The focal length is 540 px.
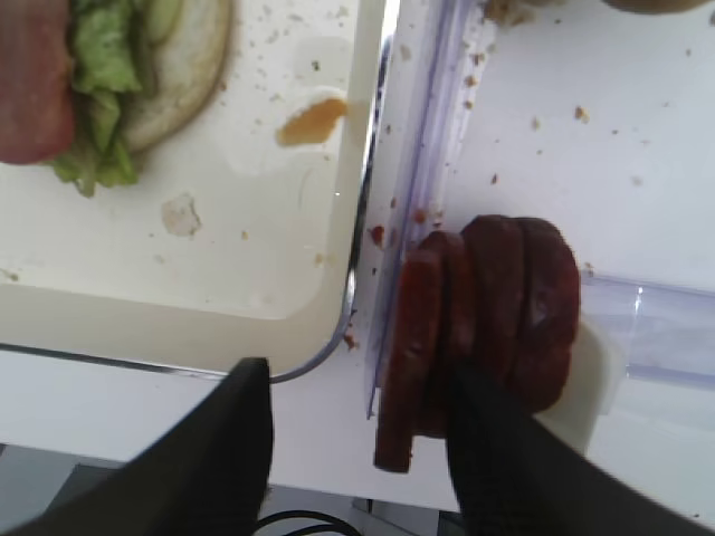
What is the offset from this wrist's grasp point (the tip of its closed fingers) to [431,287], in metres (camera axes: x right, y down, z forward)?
(0.016, -0.025, 0.005)

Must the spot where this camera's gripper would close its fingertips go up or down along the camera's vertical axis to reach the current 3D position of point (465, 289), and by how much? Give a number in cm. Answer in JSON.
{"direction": "up", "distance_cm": 2.4}

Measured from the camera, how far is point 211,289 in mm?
185

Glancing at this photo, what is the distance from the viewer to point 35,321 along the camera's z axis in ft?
0.574

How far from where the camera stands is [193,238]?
17.9cm

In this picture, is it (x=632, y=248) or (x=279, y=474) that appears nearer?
(x=279, y=474)

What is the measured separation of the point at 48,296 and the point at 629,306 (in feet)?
0.636

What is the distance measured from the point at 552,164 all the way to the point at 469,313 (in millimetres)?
70

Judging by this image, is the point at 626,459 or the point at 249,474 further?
the point at 626,459

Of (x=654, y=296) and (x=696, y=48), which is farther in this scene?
(x=654, y=296)

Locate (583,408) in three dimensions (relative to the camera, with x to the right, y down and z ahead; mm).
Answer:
(53, 37, 131)

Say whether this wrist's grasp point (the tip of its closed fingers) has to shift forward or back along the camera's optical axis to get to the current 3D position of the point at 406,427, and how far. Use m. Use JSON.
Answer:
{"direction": "back", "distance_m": 0.029}

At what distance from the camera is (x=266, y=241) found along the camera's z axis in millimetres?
179

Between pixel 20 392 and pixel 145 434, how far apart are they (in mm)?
48

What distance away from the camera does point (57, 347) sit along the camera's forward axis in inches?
6.59

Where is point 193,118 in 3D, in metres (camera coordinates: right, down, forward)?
(-0.051, -0.040, 0.167)

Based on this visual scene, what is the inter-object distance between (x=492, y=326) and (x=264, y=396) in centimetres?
5.3

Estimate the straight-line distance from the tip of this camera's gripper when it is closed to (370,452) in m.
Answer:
0.096

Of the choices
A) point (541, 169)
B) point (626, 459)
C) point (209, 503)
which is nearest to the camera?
point (209, 503)

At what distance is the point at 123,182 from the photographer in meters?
0.158

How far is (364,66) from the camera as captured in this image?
15.7cm

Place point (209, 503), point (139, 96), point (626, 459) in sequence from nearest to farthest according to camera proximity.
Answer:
point (209, 503), point (139, 96), point (626, 459)

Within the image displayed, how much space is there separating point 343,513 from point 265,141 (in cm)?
32.8

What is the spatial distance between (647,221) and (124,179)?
0.160 metres

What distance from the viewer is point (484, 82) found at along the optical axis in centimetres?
16.3

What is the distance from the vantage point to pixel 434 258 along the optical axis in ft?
0.430

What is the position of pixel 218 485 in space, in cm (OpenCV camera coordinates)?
(-1.9, 3.1, 7.2)
